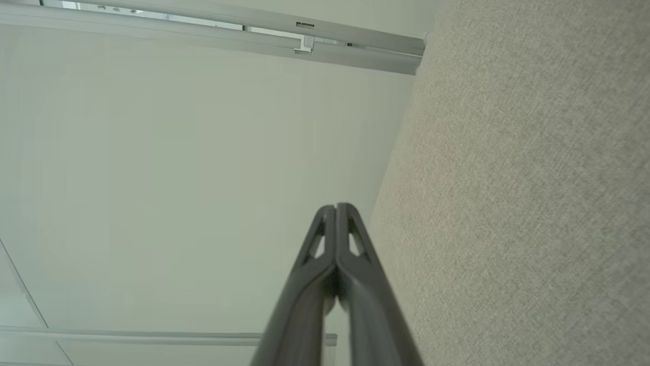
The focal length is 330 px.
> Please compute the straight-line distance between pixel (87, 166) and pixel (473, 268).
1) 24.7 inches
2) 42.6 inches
1
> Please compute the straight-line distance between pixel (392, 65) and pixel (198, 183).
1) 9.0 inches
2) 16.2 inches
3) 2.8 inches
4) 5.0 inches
2
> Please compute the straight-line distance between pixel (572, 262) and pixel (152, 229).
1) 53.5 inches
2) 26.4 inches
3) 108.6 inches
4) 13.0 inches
2
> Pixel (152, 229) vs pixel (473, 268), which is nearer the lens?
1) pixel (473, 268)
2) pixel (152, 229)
1
